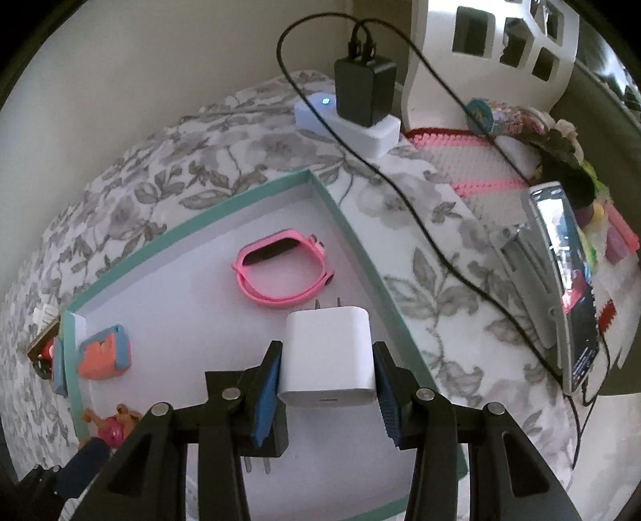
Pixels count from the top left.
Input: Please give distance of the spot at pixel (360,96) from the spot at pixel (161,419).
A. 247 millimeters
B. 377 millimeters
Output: A
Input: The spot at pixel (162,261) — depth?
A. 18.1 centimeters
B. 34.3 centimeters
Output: A
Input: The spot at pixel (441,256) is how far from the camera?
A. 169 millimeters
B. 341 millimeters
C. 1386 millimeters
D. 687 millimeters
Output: A
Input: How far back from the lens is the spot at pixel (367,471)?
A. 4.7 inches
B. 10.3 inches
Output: A
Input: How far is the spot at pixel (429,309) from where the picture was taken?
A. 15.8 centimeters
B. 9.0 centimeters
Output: A
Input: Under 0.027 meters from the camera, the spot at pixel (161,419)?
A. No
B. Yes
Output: A
